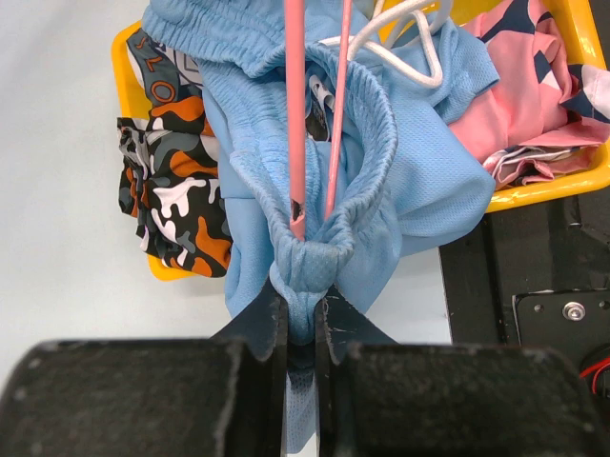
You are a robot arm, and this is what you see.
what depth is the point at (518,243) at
Approximately 28.8 centimeters.
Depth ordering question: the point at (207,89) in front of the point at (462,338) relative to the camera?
Yep.
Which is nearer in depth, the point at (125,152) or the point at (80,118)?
The point at (125,152).
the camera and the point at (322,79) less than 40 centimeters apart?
Yep.
